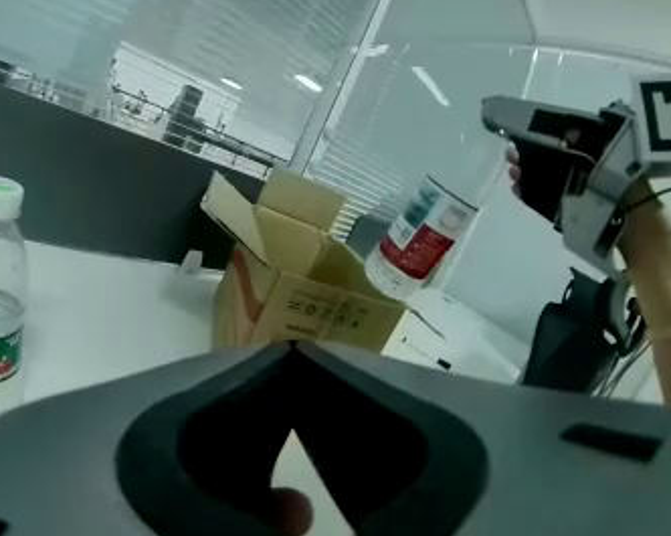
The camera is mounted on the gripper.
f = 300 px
Taking 0.54 m as the threshold, is the box at (294, 294) beyond it from the camera?
=> no
Let me know the depth of the spot at pixel (558, 142).
=> approximately 0.20 m
What's the camera depth reading for the spot at pixel (362, 300)?
=> approximately 0.37 m
How far away from the viewer does the spot at pixel (459, 65) sit?
=> approximately 0.99 m
In terms of distance from the camera, by what margin does the spot at pixel (435, 164) exceed the spot at pixel (89, 225)?
=> approximately 0.73 m
Tell me the distance from the viewpoint to the spot at pixel (33, 294).
=> approximately 0.32 m
Say the depth of the spot at pixel (437, 27).
=> approximately 0.81 m
